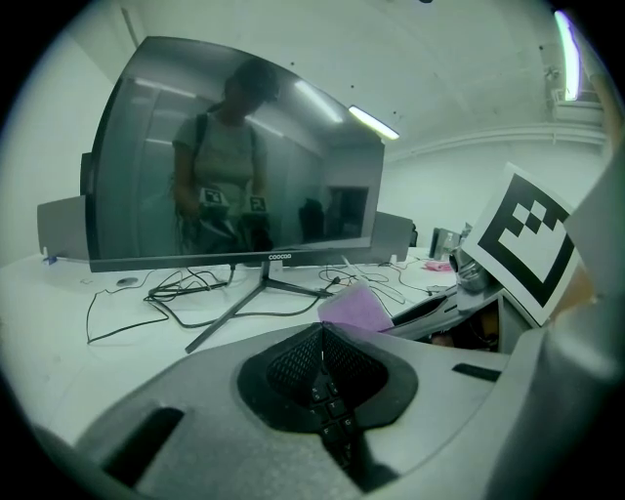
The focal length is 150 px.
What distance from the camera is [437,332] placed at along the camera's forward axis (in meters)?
0.07

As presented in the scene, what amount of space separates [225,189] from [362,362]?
0.787 feet

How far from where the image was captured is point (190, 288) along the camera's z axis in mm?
278

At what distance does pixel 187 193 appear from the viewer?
0.492 ft

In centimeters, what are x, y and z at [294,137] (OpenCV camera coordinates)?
(-4.0, -19.6, 22.1)

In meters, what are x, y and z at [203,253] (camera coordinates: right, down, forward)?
(-0.163, 0.006, 0.181)

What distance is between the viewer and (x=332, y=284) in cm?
41.2

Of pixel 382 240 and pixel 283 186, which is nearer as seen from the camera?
pixel 283 186

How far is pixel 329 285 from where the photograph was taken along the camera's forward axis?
0.40m

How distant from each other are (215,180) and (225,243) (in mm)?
92

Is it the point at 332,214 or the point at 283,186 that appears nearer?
the point at 283,186

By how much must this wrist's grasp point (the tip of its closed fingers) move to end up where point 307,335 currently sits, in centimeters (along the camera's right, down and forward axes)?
(-1.4, 0.2, -2.4)

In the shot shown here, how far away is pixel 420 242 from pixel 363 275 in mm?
3031

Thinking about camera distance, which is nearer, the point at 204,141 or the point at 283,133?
the point at 204,141

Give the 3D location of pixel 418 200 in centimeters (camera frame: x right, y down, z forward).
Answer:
(218.5, -105.2, 275.0)

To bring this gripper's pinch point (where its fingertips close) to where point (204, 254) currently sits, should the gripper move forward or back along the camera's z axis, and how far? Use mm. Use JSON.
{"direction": "forward", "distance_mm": 72}

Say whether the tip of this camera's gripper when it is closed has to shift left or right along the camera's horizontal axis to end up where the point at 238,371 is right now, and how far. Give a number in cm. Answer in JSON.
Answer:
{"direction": "left", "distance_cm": 4.0}

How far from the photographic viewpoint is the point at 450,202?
85.91 inches

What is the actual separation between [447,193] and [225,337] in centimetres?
355.6

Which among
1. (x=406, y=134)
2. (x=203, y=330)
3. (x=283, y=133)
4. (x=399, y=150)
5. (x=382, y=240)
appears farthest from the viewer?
(x=399, y=150)

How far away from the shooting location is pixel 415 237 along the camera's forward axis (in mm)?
2663

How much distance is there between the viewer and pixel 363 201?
1.252 ft

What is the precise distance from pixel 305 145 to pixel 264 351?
298mm

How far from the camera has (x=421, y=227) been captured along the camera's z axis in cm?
273.6

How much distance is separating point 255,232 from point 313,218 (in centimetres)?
12.0

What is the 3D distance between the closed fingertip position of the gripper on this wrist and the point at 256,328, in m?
0.17

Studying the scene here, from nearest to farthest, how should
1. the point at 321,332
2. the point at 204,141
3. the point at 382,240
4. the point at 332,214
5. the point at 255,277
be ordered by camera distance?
the point at 321,332, the point at 204,141, the point at 332,214, the point at 255,277, the point at 382,240
